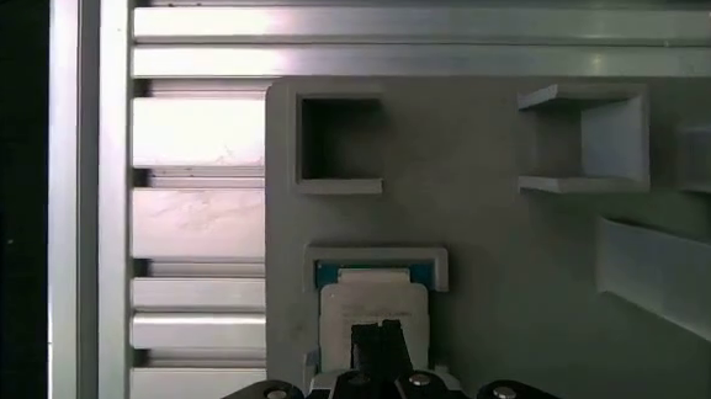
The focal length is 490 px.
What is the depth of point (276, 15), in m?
0.22
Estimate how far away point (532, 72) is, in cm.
21.6
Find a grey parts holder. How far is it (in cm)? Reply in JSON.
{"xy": [590, 127], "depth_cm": 20.0}
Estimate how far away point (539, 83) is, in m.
0.21
